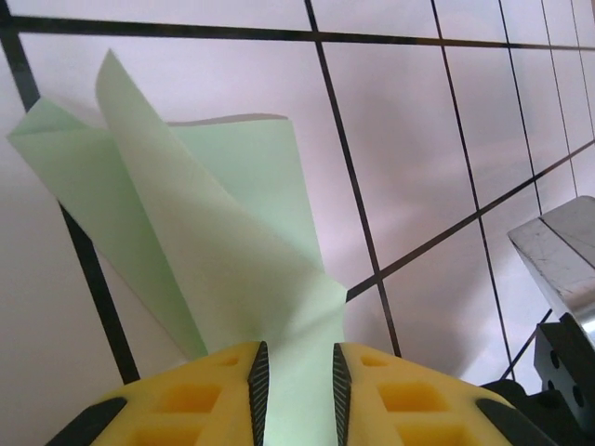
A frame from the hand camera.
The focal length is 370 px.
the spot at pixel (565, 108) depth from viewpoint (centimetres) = 34
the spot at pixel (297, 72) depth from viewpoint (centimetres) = 14
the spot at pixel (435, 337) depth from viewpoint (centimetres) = 18
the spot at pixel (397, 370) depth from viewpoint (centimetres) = 7
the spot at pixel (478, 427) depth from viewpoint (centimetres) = 6
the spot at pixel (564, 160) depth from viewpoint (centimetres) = 33
